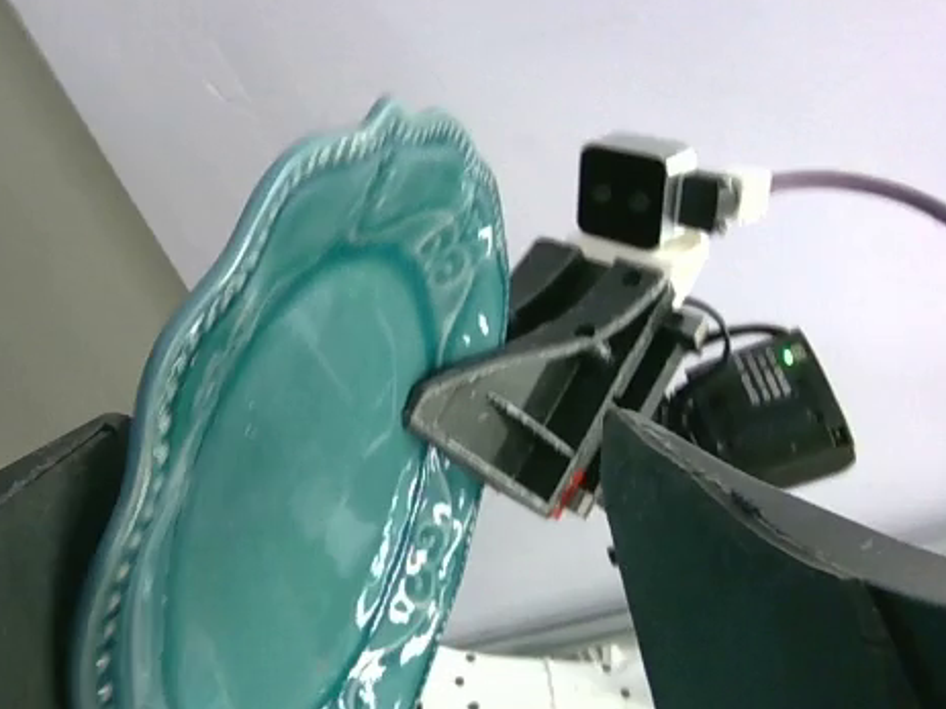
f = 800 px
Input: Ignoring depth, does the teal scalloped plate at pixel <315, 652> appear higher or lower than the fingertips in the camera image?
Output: Lower.
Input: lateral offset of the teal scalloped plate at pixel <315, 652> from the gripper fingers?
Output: 0.013 m left.
